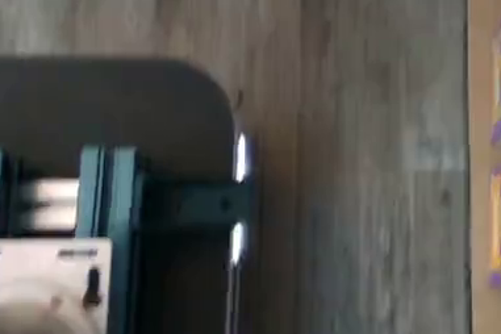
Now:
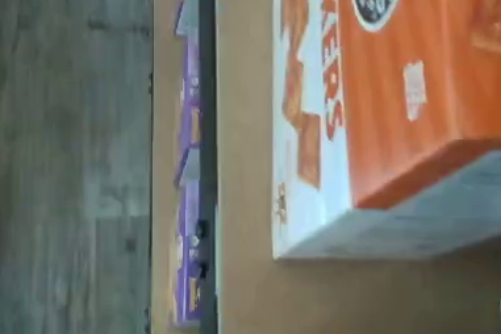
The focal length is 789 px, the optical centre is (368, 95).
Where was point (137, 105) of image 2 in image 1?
[449, 59]
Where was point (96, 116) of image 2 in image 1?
[411, 69]
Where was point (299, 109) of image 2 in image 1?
out of view
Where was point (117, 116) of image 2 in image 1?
[431, 70]
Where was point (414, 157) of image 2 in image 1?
out of view
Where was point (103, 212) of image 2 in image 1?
[419, 164]
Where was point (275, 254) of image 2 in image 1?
out of view
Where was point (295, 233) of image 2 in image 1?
out of view
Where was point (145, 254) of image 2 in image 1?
[460, 208]
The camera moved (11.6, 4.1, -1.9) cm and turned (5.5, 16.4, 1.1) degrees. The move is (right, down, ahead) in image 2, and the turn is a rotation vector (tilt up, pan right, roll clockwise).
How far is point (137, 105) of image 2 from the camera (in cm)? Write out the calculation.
Match in image 1: (449, 59)
Lens distortion: small
Corrected for the turn = (449, 59) rotated by (-5.5, -16.4, -1.1) degrees = (221, 136)
Shift in x = 221 - 137 = 84 px
Pixels from centre = 221 - 368 = -147 px
Depth = (focal length * move right - pixels from centre * move ahead) / shift = (789 * 11.6 - (-147) * (-1.9)) / 84 = (9152.4 - 279.3) / 84 = 8873.1 / 84 = 105.6 cm
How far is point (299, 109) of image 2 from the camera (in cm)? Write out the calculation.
Match in image 1: out of view, so can't triangulate
Estimated depth: about 30.4 cm
